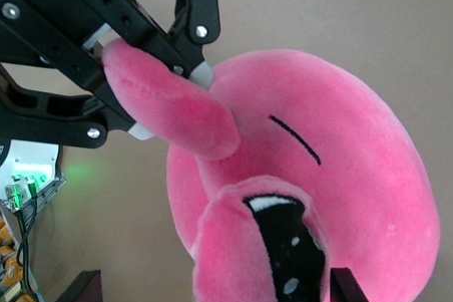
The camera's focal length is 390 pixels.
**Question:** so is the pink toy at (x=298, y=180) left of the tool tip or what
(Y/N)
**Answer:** N

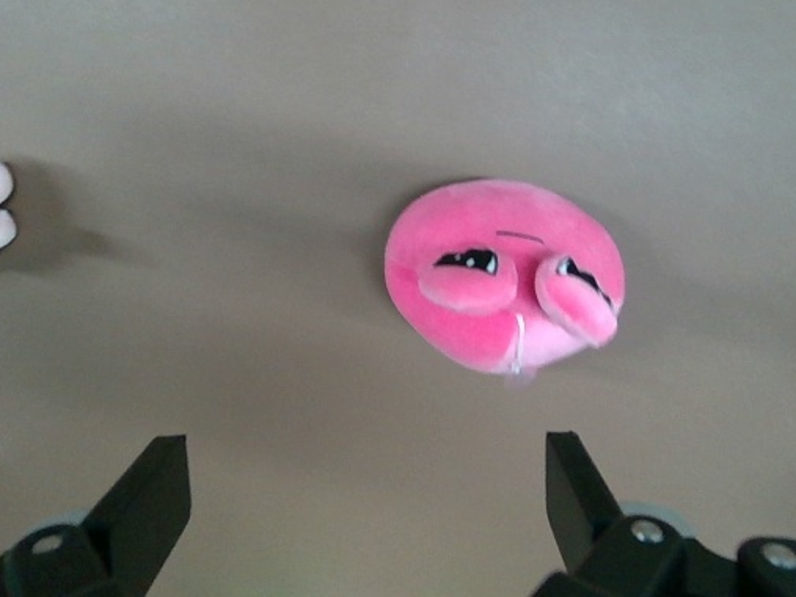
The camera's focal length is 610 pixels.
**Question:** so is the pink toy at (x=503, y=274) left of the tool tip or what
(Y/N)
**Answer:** N

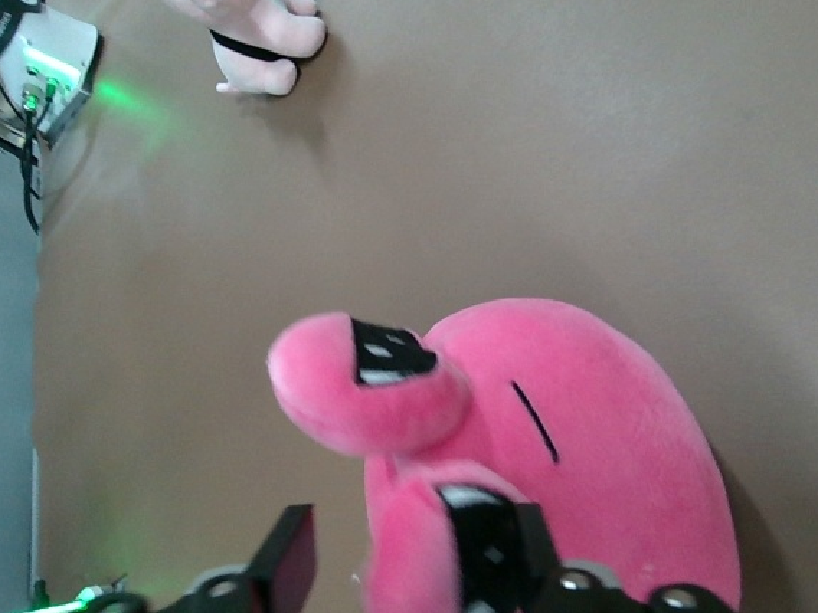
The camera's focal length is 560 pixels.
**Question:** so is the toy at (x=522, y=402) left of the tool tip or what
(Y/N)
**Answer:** N

